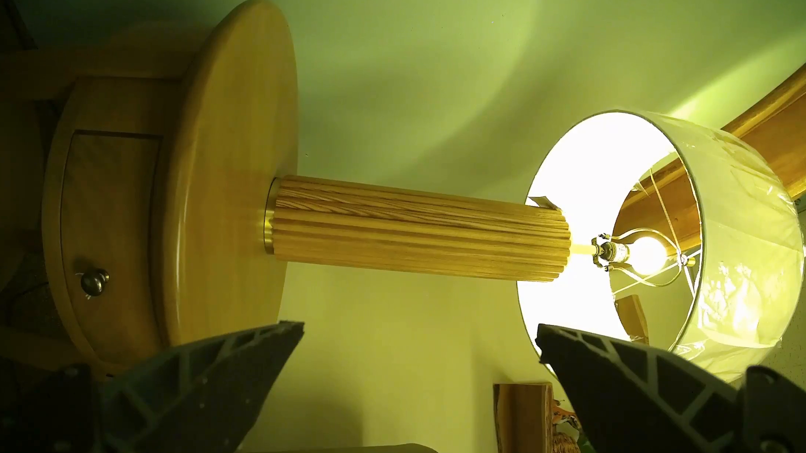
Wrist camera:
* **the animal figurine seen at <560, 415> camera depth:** 111.5 cm
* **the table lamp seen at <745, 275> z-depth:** 36.8 cm
